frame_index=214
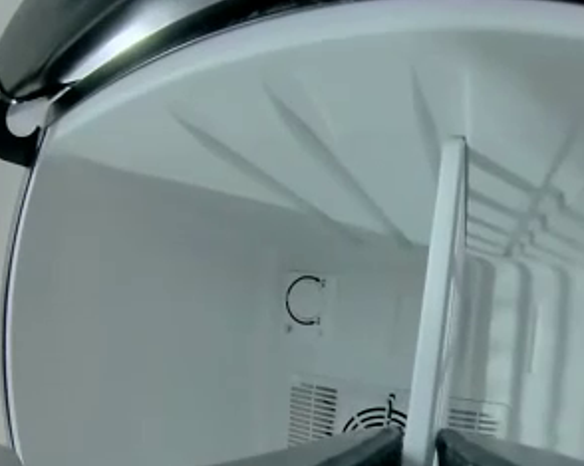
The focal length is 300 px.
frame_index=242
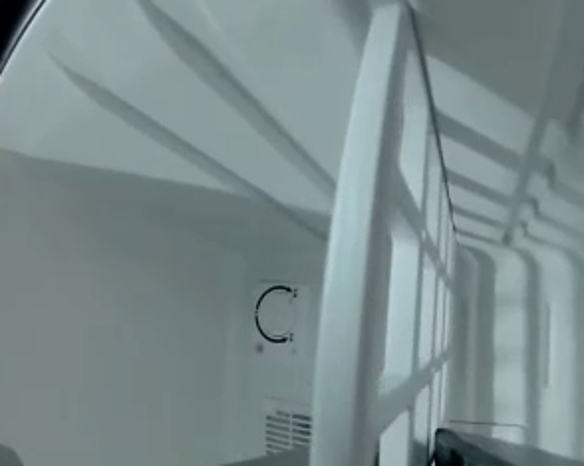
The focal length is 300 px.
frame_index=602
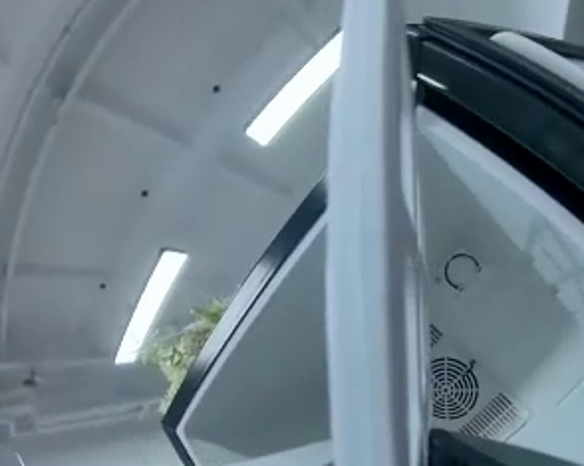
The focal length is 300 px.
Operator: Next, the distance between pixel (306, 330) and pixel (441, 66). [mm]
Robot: 238 mm
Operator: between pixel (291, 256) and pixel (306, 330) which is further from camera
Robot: pixel (306, 330)
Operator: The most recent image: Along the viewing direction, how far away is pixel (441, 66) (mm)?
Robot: 148 mm
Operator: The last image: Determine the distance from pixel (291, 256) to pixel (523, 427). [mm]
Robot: 330 mm
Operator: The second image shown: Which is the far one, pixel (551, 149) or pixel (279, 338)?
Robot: pixel (279, 338)
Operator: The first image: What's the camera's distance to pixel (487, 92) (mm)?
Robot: 73 mm
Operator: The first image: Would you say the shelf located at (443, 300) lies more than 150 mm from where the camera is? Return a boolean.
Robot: false
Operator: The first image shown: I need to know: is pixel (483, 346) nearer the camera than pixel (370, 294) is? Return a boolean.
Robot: true
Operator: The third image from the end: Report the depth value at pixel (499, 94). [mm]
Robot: 72 mm
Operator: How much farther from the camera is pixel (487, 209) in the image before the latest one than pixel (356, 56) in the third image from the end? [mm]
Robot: 44 mm
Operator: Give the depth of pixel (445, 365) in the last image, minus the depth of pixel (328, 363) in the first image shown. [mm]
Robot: 49 mm
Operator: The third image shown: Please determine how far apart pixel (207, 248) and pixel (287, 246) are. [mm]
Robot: 3486 mm
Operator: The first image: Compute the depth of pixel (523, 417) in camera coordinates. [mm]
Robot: 155 mm
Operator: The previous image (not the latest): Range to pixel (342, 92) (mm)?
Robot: 96 mm
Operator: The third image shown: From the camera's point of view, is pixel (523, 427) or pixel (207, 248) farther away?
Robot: pixel (207, 248)
